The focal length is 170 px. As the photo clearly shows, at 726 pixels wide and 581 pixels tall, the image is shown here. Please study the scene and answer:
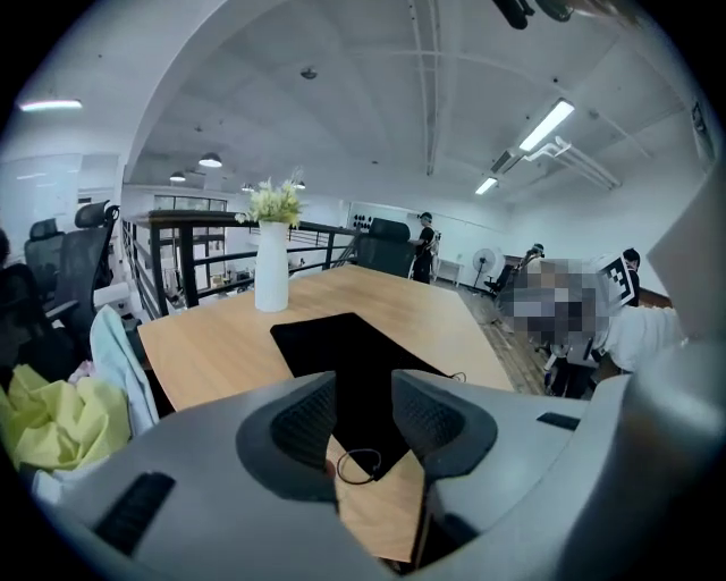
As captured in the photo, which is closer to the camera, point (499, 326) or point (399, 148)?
point (499, 326)

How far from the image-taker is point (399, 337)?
44.0 cm

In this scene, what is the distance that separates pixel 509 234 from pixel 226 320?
21.965 ft

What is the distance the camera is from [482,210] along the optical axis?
15.062 feet

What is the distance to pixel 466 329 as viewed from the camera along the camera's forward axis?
0.546 meters

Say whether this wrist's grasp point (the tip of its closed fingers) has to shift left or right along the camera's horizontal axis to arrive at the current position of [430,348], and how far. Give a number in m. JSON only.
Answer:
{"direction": "right", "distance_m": 0.160}

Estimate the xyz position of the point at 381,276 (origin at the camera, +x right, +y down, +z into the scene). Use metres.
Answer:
(0.113, -0.083, 1.102)

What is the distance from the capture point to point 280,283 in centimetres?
43.1

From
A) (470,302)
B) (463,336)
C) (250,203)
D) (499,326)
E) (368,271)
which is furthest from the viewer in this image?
(470,302)

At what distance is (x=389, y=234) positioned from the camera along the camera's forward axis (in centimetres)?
136.4

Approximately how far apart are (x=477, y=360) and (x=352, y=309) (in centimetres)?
39.3

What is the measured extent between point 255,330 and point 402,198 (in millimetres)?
5908

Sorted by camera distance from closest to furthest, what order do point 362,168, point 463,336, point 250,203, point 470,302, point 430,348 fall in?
point 250,203
point 430,348
point 463,336
point 470,302
point 362,168

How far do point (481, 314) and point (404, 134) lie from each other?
433.7 cm

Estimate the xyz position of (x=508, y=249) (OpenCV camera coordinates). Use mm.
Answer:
(4516, -1251, 4359)

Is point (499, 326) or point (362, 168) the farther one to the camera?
point (362, 168)

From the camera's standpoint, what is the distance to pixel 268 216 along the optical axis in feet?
1.119

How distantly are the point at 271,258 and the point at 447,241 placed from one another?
5.771 meters

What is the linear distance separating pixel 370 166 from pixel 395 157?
3.435ft

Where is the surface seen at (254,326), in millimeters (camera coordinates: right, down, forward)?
(-256, 87, 356)

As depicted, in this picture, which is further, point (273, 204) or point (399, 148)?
point (399, 148)

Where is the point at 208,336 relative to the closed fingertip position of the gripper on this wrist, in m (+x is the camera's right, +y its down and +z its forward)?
(-0.334, 0.046, 0.168)

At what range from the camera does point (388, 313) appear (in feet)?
1.869

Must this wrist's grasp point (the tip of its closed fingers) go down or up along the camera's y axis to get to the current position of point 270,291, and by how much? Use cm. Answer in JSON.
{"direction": "up", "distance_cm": 4.8}

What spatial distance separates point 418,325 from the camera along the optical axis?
20.73 inches

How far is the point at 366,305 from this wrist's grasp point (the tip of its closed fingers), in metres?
0.489

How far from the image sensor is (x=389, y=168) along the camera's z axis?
4.988m
